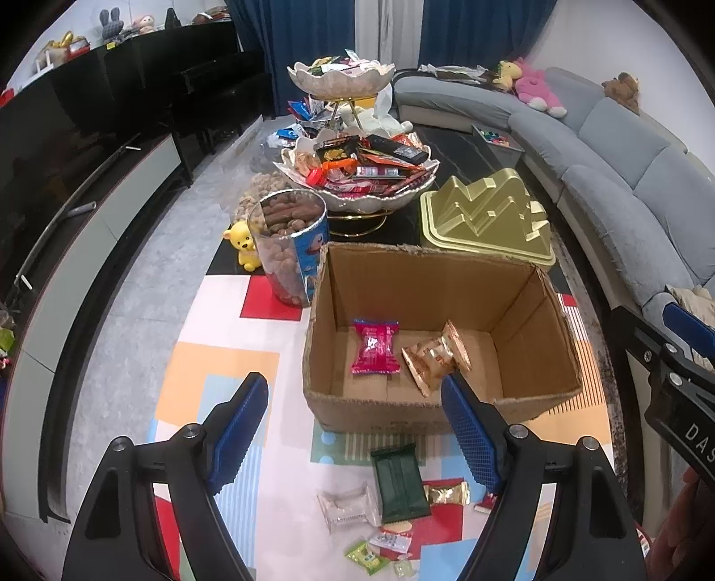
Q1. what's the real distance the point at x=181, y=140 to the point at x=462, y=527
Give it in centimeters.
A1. Approx. 199.5 cm

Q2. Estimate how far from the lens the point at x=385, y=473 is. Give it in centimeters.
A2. Approx. 26.3 cm

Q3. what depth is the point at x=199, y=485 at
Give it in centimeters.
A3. Approx. 5.1 cm

